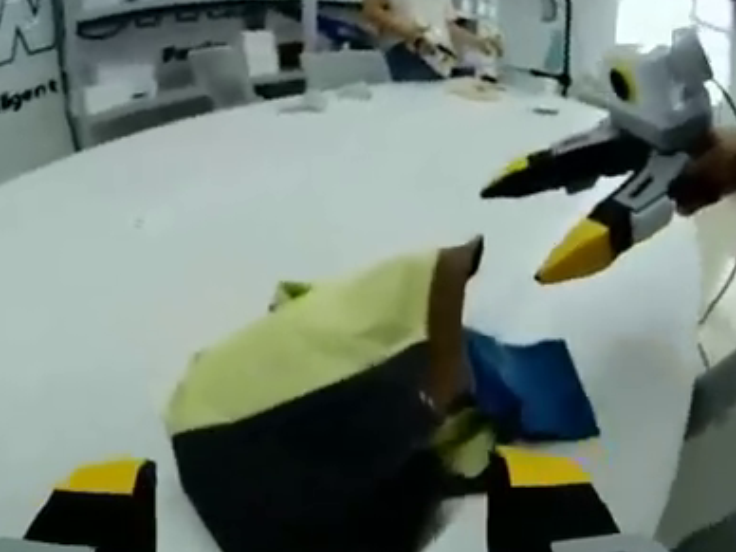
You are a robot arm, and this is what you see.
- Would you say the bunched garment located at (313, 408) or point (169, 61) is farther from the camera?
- point (169, 61)
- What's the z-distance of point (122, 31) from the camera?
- 1843 mm
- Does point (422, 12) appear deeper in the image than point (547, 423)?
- yes
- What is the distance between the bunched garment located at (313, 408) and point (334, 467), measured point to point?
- 29 mm
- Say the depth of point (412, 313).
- 203 mm
